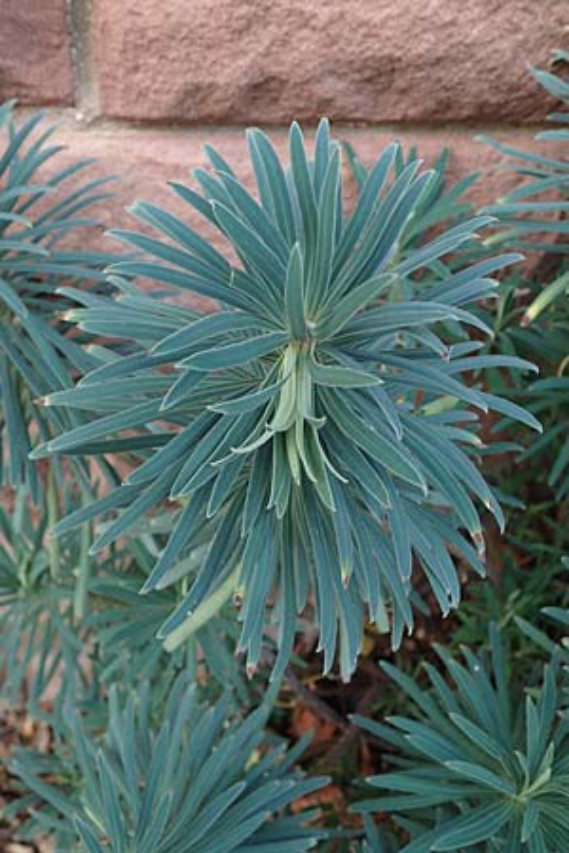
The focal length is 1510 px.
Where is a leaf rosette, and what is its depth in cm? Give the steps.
Position in the image: (298, 399)
Edge pixels: (291, 129), (325, 668)
Apparent size = sqrt((325 - 291)^2 + (668 - 129)^2) = 540 px
Real size ≈ 22.0 cm
Depth = focal length * real size / apparent size = 1510 * 22.0 / 540 = 61.5 cm
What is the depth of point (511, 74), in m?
0.79
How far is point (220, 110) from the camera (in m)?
0.80
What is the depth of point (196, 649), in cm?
80.0
